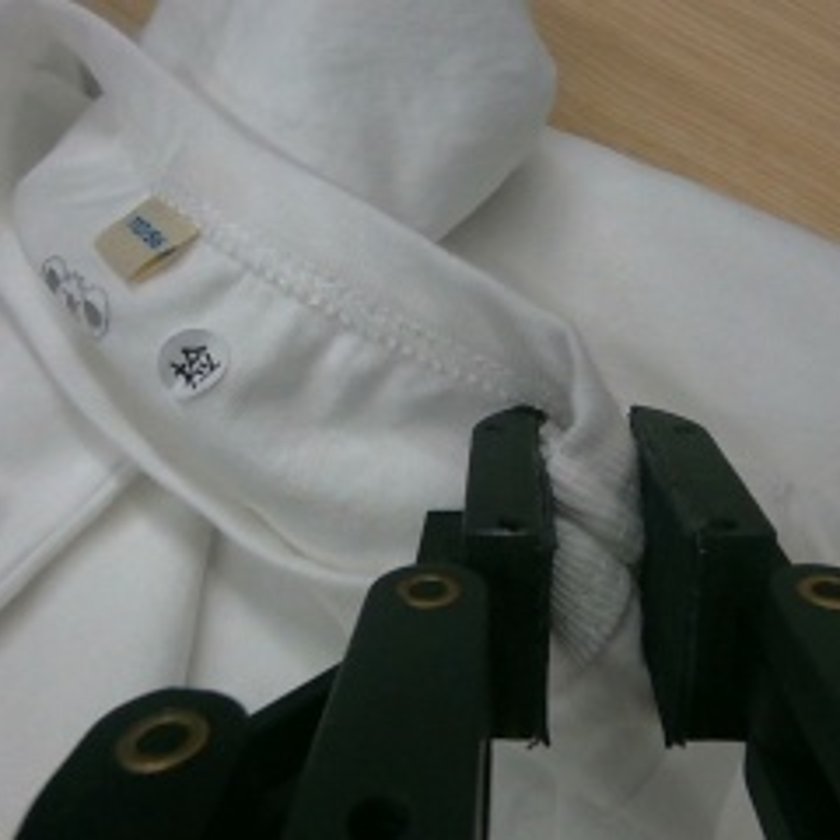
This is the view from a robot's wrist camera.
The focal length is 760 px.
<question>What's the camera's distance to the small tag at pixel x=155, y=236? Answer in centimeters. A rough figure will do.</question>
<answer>The depth is 11 cm.</answer>
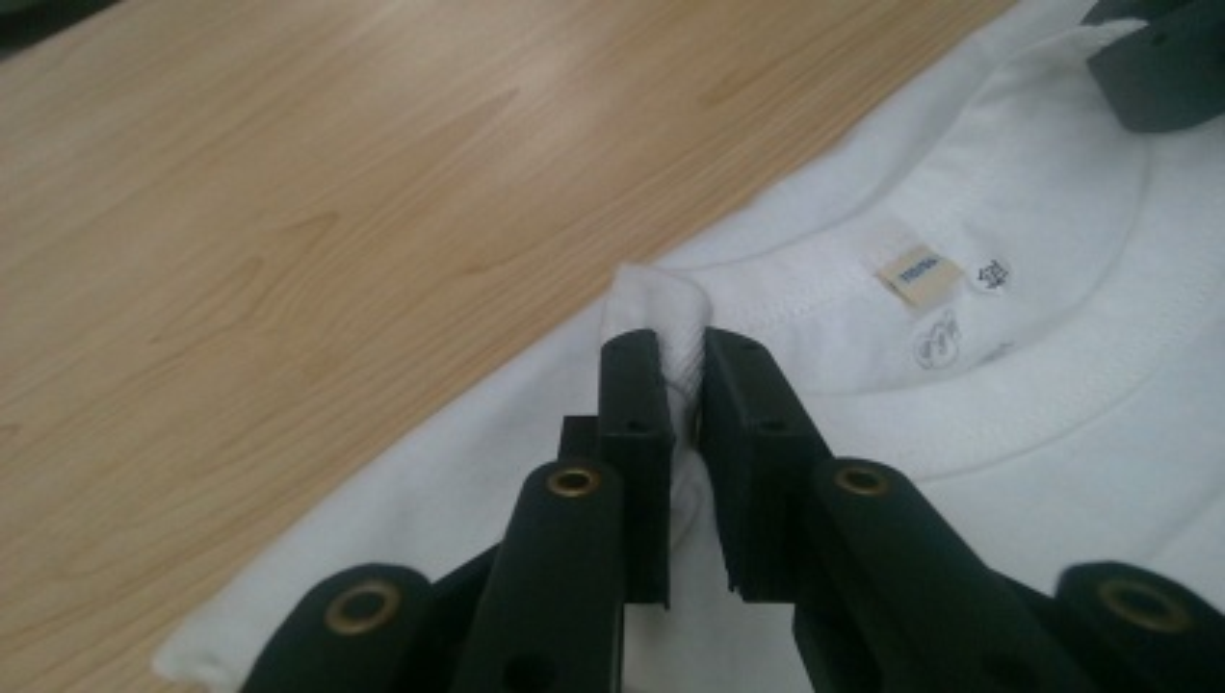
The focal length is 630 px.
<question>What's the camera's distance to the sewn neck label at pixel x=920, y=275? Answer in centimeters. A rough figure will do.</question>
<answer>The depth is 13 cm.</answer>
